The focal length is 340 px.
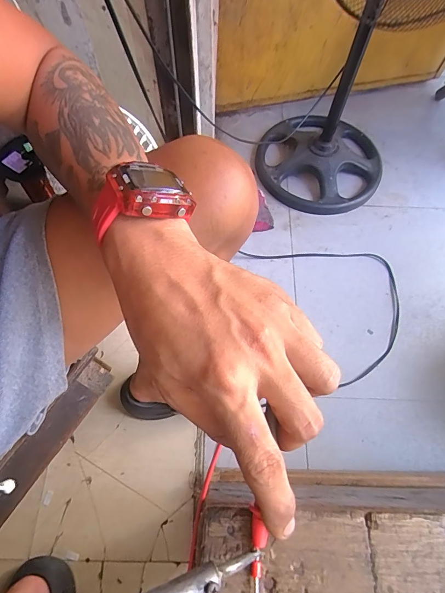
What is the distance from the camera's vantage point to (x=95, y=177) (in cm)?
22.0

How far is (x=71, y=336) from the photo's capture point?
35.4cm

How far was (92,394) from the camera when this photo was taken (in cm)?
46.8

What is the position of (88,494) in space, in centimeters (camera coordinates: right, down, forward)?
(-24.3, 36.0, 60.9)

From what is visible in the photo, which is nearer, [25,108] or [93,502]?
[25,108]

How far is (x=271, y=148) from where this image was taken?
120.9cm

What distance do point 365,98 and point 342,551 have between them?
149.1 cm

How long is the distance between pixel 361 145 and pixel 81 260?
1.195 m

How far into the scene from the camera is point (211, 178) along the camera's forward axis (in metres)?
0.272

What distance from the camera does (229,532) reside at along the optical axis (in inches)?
7.05

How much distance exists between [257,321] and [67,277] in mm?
218

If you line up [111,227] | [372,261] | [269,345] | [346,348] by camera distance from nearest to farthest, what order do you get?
[269,345], [111,227], [346,348], [372,261]

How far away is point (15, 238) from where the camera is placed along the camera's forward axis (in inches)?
12.18

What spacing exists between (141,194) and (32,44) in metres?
0.176

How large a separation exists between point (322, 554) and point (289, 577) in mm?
21

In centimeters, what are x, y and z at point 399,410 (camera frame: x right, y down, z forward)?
(44.3, 28.7, 84.2)

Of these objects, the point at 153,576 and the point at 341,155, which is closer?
the point at 153,576

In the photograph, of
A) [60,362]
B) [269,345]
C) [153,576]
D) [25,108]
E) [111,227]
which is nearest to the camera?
[269,345]

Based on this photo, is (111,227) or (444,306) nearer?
(111,227)

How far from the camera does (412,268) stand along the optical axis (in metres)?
1.004

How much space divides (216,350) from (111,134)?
18.4 centimetres

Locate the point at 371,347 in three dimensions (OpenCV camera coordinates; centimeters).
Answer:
(40.0, 13.8, 90.3)

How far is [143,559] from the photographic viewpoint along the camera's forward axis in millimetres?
572
